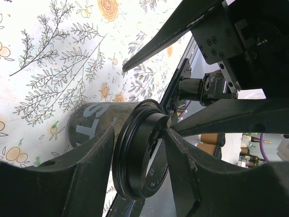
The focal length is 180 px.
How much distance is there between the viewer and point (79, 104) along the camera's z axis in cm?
22.1

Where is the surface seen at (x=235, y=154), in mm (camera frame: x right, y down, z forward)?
(1166, 548, 2177)

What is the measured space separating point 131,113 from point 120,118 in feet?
0.056

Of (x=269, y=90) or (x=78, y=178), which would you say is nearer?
(x=78, y=178)

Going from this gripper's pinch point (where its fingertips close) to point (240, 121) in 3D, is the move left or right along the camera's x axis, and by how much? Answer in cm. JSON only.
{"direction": "right", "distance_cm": 7.4}

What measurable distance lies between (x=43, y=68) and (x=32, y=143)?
7.6cm

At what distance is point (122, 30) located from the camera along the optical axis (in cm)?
27.1

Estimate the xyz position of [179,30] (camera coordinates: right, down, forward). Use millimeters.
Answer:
(28, -57, 126)

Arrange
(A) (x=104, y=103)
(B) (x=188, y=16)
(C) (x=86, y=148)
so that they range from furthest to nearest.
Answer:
(A) (x=104, y=103) > (B) (x=188, y=16) > (C) (x=86, y=148)

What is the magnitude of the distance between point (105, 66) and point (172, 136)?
16.9 centimetres

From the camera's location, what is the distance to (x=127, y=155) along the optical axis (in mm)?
135

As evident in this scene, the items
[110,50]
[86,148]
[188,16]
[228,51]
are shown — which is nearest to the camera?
[86,148]

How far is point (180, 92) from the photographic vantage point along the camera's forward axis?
0.486 m

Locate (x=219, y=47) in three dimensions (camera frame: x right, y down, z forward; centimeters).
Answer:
(6.8, -5.4, 15.2)

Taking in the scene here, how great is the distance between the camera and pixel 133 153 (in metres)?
0.133

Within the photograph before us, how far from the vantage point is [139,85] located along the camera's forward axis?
0.331m

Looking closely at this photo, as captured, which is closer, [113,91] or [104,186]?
[104,186]

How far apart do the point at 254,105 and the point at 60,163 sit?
0.429 ft

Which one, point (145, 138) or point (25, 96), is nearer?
point (145, 138)

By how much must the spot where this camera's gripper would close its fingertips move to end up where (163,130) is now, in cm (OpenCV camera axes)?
(2.3, 0.1, 1.4)

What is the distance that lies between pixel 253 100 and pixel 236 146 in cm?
244.2

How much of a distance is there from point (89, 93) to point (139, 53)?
0.112 metres

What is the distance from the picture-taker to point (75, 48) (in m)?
0.206

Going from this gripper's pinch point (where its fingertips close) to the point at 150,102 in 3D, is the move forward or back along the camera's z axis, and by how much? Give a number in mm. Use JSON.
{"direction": "forward", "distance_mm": 25}

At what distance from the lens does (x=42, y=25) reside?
0.171m

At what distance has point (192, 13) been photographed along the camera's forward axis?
11.8 centimetres

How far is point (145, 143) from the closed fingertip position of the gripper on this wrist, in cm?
1.8
